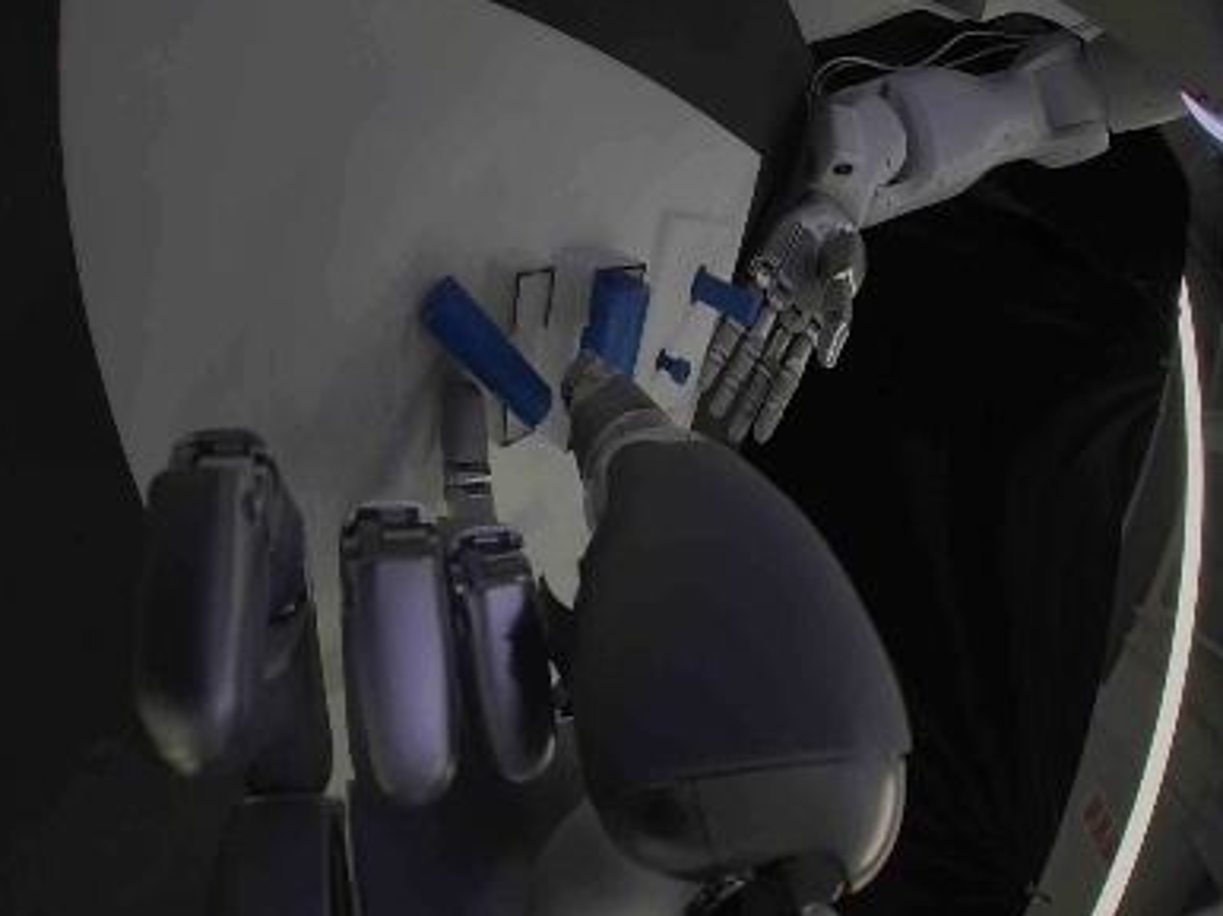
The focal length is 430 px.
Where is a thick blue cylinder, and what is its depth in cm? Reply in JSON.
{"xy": [448, 315], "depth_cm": 11.6}
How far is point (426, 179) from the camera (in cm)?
10.3
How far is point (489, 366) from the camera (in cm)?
13.0
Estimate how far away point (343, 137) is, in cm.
8.1
